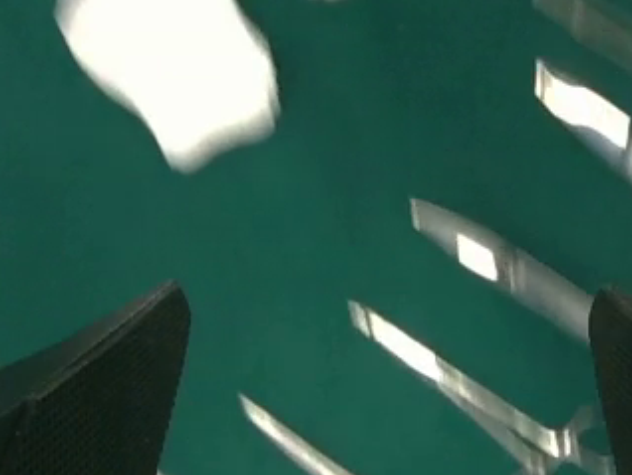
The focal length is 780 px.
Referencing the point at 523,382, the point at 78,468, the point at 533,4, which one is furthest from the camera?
the point at 523,382

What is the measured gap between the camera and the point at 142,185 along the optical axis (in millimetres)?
311

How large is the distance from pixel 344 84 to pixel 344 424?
139 mm

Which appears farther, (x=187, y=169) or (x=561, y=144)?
(x=187, y=169)

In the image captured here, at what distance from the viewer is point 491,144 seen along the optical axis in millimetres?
279

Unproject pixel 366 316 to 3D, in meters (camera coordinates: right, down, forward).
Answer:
(0.021, 0.031, 0.308)

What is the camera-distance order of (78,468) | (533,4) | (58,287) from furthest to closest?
(58,287) > (533,4) > (78,468)

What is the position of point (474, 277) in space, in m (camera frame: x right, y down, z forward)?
(0.061, 0.015, 0.294)

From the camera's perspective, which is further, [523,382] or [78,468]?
[523,382]

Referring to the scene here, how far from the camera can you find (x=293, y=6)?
0.914 feet

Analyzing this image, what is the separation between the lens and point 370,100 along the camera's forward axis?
28.3 cm

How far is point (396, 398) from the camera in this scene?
316 millimetres

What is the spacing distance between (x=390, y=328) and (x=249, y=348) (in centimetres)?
5.9

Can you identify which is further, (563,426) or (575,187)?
(563,426)

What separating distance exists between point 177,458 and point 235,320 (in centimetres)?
7.1

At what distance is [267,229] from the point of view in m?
0.306

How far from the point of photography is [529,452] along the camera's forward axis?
1.019 feet

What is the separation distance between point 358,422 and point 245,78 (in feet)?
0.477

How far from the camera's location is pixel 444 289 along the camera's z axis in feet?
0.979

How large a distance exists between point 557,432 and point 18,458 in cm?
26.0

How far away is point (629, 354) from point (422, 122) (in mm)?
174

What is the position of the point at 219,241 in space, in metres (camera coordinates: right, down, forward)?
(-0.037, 0.001, 0.312)

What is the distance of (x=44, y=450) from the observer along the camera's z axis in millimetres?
91
